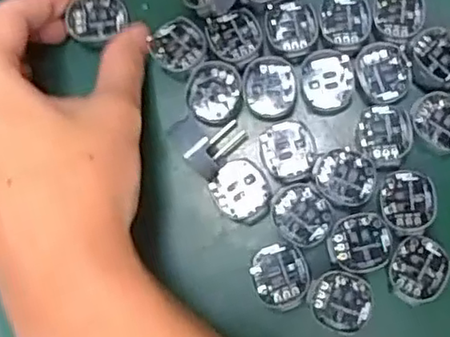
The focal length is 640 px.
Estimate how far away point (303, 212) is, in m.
0.280
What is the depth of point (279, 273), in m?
0.273
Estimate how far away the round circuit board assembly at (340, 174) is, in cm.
28.8
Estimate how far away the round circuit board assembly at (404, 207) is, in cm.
28.3
